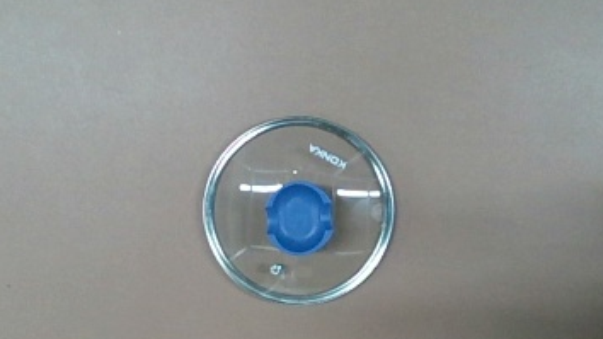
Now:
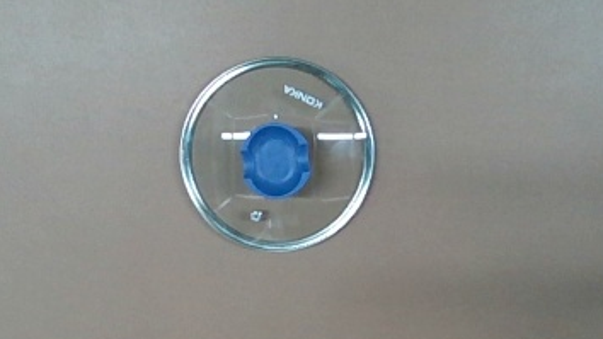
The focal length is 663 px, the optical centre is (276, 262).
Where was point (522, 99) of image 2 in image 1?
[538, 167]
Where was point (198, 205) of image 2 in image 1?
[218, 256]
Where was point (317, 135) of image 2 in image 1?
[337, 191]
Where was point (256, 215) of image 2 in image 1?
[275, 269]
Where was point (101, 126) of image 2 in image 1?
[126, 175]
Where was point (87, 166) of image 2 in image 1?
[110, 213]
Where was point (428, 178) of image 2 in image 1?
[445, 239]
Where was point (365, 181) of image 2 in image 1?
[384, 239]
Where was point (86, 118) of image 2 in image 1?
[112, 166]
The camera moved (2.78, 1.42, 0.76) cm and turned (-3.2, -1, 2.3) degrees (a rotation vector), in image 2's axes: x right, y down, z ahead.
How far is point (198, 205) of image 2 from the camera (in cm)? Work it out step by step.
Match in image 1: (218, 256)
Lens distortion: small
Without the rotation = (218, 256) rotated by (3.2, 1, -2.3) degrees = (229, 221)
Shift in x = 229 - 198 = 31 px
Pixels from centre = 229 - 276 = -47 px
Depth = (focal length · move right - pixels from centre · move ahead) / shift = (663 · 2.78 - (-47) · 0.76) / 31 = (1843.14 - (-35.72)) / 31 = 1878.86 / 31 = 60.6 cm
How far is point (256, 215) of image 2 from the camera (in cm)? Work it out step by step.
Match in image 1: (275, 269)
Lens distortion: small
Without the rotation = (275, 269) rotated by (3.2, 1, -2.3) degrees = (286, 232)
Shift in x = 286 - 256 = 30 px
Pixels from centre = 286 - 276 = 10 px
Depth = (focal length · move right - pixels from centre · move ahead) / shift = (663 · 2.78 - 10 · 0.76) / 30 = (1843.14 - 7.6) / 30 = 1835.54 / 30 = 61.2 cm
